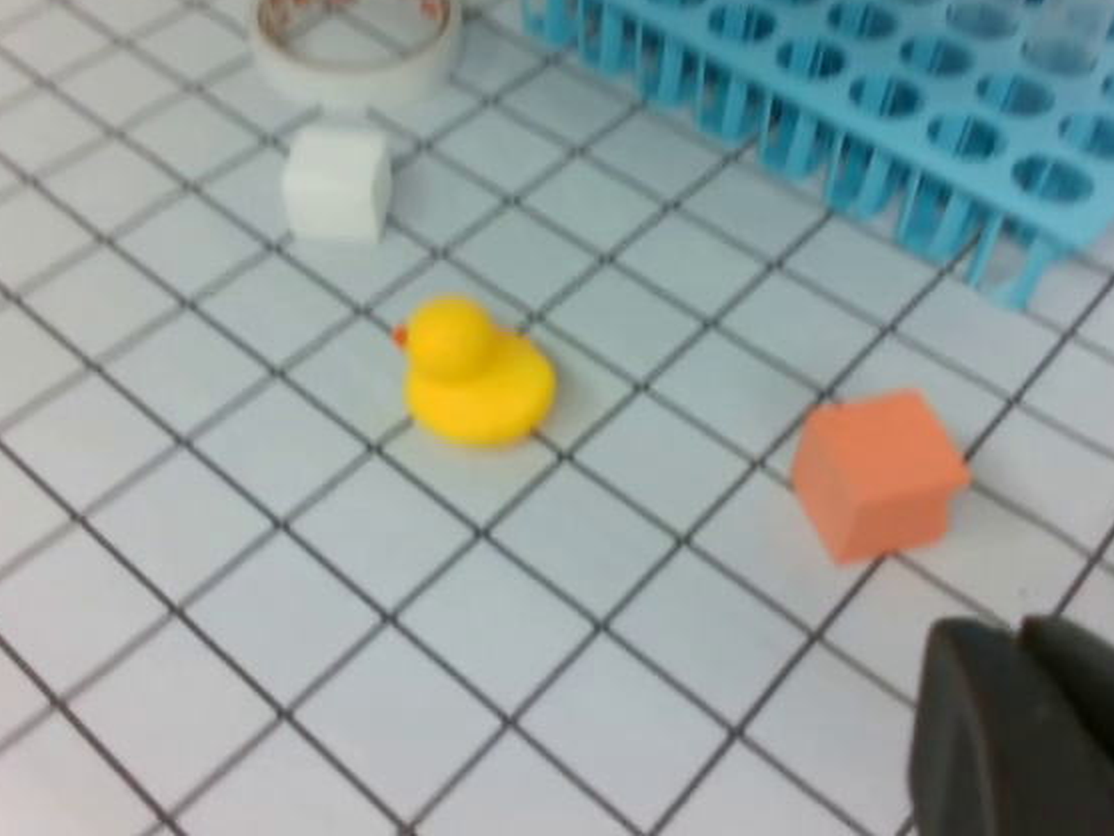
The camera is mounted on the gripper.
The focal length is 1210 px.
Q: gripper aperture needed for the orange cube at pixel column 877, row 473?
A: 5.1 cm
